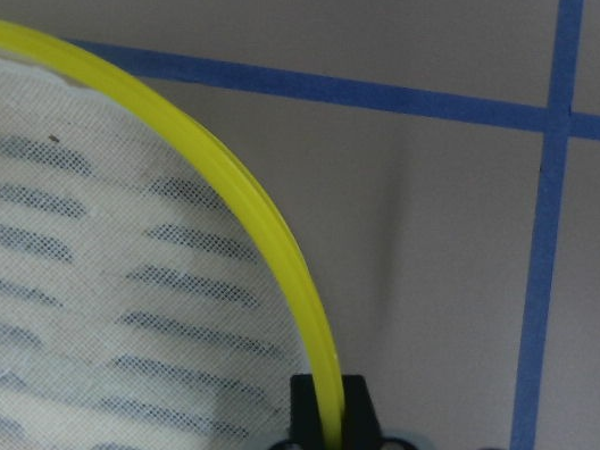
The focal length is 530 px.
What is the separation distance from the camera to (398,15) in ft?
0.646

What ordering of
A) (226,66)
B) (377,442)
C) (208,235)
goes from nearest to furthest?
(377,442) → (208,235) → (226,66)

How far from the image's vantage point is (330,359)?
0.135 metres

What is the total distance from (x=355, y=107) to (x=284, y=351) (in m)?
0.094

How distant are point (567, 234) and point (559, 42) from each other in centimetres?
7.5

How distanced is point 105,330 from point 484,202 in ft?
0.469

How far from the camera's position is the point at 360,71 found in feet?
0.644

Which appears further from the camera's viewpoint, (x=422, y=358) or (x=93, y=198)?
(x=422, y=358)

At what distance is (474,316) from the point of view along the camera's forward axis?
0.667ft

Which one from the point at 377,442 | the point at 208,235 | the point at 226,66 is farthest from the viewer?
the point at 226,66

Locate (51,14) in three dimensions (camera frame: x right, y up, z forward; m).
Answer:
(-0.089, 0.076, 0.184)

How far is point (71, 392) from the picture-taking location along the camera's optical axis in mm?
163

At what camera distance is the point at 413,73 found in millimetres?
198

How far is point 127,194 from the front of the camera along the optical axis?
15.8cm

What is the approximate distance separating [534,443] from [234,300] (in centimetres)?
13.6

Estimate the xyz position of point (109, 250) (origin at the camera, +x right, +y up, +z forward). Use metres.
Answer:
(-0.059, -0.008, 0.161)

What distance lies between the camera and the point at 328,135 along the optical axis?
0.196 metres

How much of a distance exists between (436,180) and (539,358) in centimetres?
8.0

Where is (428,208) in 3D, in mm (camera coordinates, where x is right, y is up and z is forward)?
(49, 6, 200)

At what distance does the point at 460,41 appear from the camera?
199mm

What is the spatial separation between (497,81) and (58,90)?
0.155 metres

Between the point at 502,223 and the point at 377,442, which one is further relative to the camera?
the point at 502,223

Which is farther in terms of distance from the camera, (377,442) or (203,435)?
(203,435)
